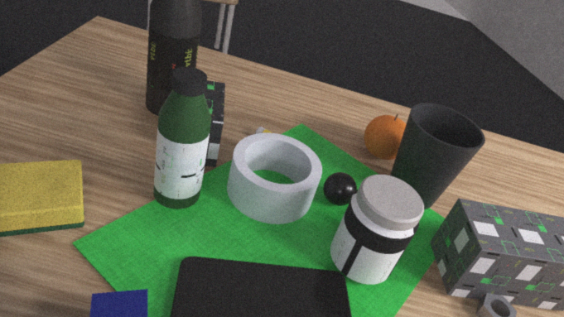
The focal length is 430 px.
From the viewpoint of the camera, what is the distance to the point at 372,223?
15.37 inches

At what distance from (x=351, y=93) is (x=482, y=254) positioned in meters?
0.408

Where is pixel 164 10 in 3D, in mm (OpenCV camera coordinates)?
(-133, -167, 492)

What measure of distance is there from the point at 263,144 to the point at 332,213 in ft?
0.372

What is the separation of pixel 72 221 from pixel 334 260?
0.251m

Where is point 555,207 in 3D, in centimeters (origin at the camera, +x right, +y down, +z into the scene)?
(40.1, 7.2, 62.2)

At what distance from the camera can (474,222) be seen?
1.419ft

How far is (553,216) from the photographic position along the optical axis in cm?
47.0

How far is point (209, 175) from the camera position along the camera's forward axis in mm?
509

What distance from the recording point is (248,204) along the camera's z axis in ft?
1.521

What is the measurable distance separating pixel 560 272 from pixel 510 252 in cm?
6.5

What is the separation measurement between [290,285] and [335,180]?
13.9 cm

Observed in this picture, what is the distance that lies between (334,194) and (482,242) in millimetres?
162

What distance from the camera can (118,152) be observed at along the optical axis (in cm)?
50.9

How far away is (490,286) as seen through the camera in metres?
0.439

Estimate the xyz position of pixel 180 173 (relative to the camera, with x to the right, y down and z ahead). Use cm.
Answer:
(-9.9, 1.4, 42.8)

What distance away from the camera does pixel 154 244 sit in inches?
16.53

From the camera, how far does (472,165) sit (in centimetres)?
66.0
